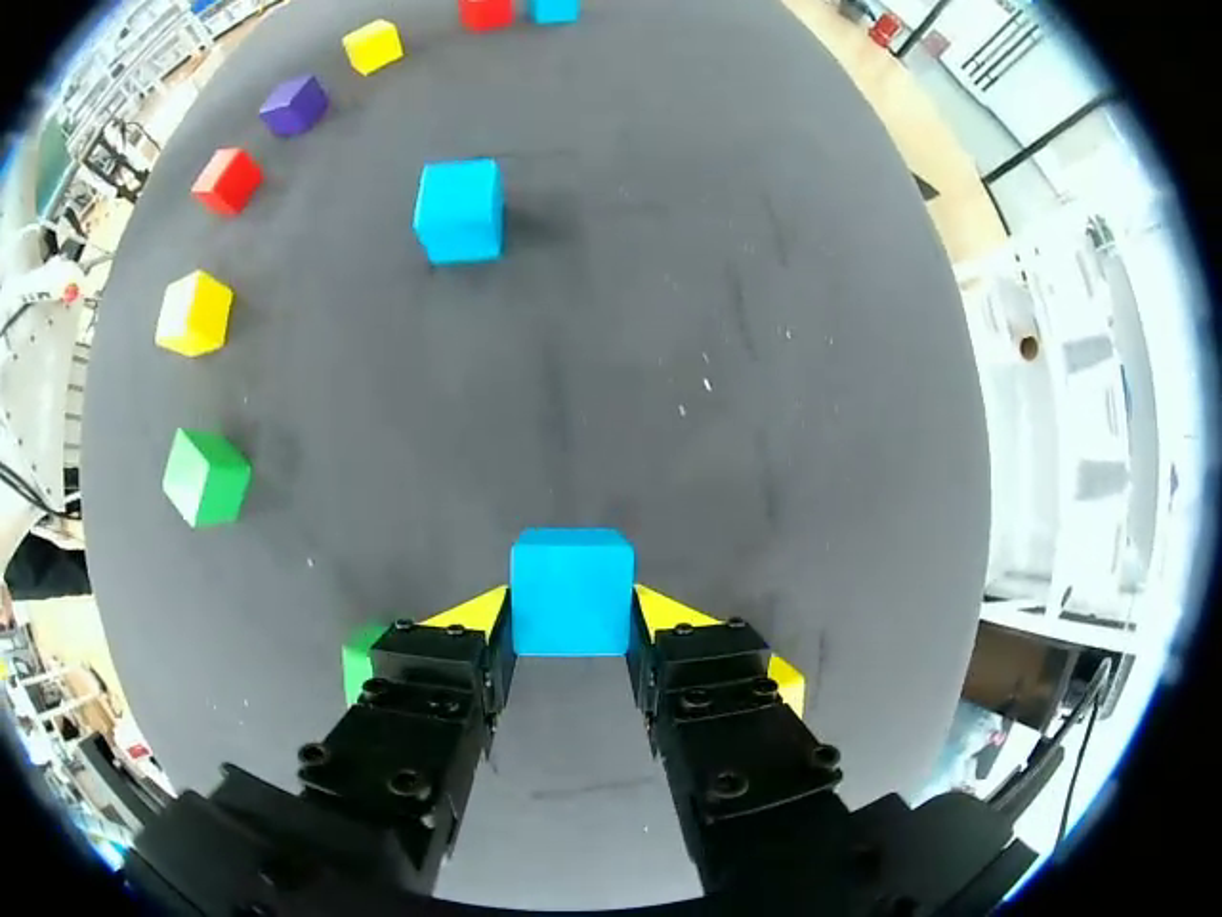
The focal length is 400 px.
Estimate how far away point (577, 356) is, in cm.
15.2
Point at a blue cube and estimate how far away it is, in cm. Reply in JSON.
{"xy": [569, 574], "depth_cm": 9.3}
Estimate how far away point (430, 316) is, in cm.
14.8
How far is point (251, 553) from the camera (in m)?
0.132
